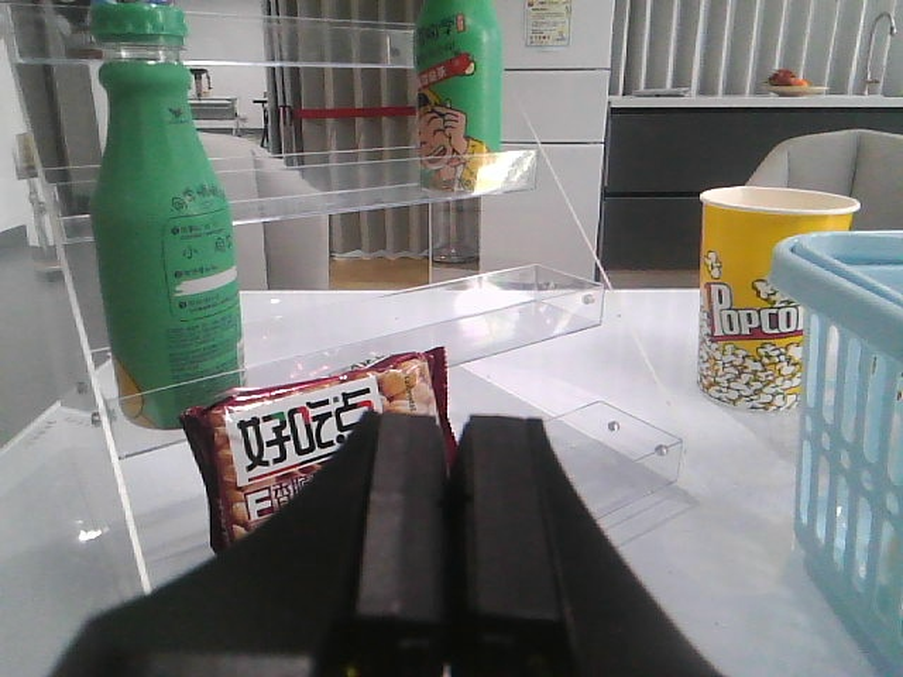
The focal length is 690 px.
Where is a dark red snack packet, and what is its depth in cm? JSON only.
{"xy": [261, 440], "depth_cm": 32.9}
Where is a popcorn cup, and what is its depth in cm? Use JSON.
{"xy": [751, 325], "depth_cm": 57.3}
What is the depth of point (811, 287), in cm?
32.8
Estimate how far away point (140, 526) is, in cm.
44.5
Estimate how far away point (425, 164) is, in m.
0.499
